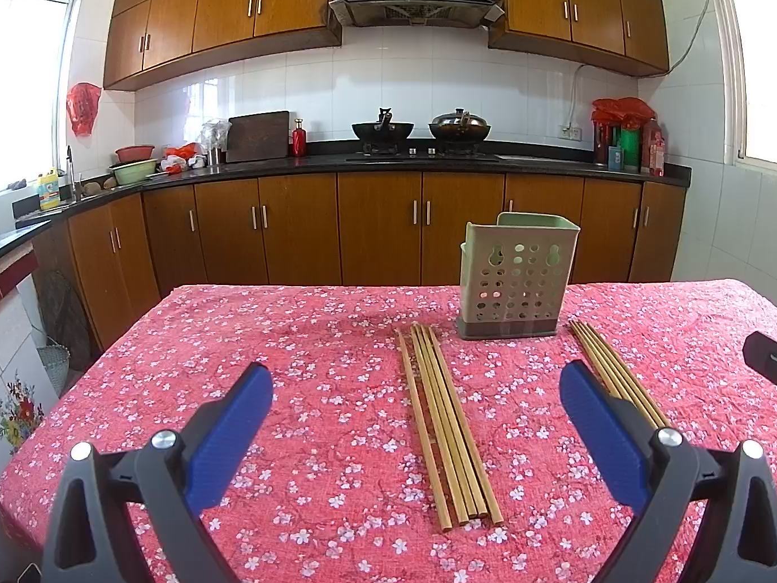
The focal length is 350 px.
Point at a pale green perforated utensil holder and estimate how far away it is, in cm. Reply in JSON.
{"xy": [515, 261], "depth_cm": 37.9}
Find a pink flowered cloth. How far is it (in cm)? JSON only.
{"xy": [327, 524], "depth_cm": 18.0}
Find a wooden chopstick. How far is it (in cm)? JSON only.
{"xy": [406, 358], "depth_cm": 36.6}
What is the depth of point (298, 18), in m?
1.354
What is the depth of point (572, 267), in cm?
169.5
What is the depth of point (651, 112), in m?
1.705
